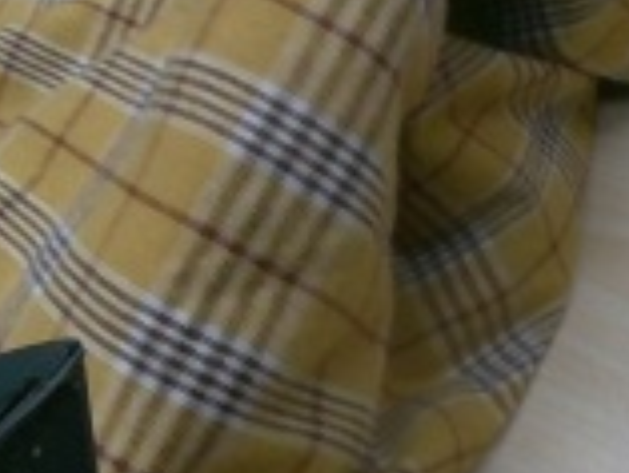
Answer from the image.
The distance from the camera to point x=138, y=14 comes out to 19.0 cm.
Taking depth into account, point x=18, y=434 and point x=190, y=298 are 4.2 cm apart.
Comparing point x=106, y=290 with point x=18, y=434, the nearer to the camera is point x=18, y=434.
Relative to the camera, point x=626, y=6 sits at a depth of 17.7 cm.
Point x=194, y=270 has a depth from the camera of 11.5 cm.
The real-world distance between point x=462, y=230 and point x=626, y=6 is approximately 5.8 cm.
